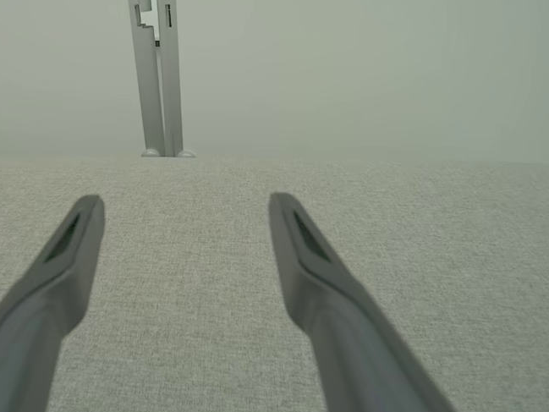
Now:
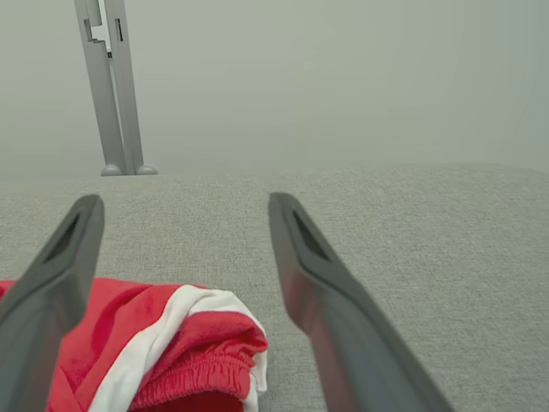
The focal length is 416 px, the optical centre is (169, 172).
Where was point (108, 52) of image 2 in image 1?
[156, 37]
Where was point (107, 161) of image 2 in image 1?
[147, 143]
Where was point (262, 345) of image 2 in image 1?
hidden
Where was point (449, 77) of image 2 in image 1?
[501, 76]
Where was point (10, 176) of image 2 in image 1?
[53, 154]
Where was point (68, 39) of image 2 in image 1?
[117, 23]
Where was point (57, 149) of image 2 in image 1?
[100, 130]
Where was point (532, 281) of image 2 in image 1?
out of view
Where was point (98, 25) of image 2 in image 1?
[148, 11]
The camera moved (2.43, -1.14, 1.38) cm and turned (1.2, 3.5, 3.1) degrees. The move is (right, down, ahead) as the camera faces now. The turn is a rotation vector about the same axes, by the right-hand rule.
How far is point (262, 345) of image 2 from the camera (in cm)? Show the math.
In image 1: hidden, so can't triangulate
Estimated depth: about 20.1 cm
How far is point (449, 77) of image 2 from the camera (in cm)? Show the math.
In image 1: (501, 76)
Lens distortion: too large to triangulate
Estimated depth: about 65.8 cm
